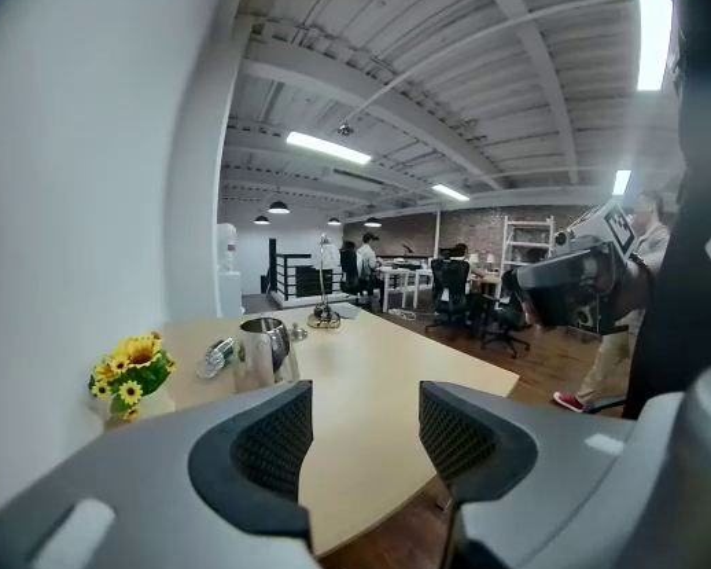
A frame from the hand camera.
Q: Checking: how far is the point at <317, 153> from my camera right now in m?
A: About 3.3 m.
Q: Checking: how far is the point at <266, 103> from my camera right now in m?
A: About 2.0 m.
Q: Checking: how far is the point at <476, 172> from my camera right now in m?
A: About 3.1 m.
Q: Checking: how far is the point at <302, 362> from my camera right now in m?
A: About 0.6 m.
Q: Checking: how far is the point at <489, 162> from my camera right now in m?
A: About 3.1 m.
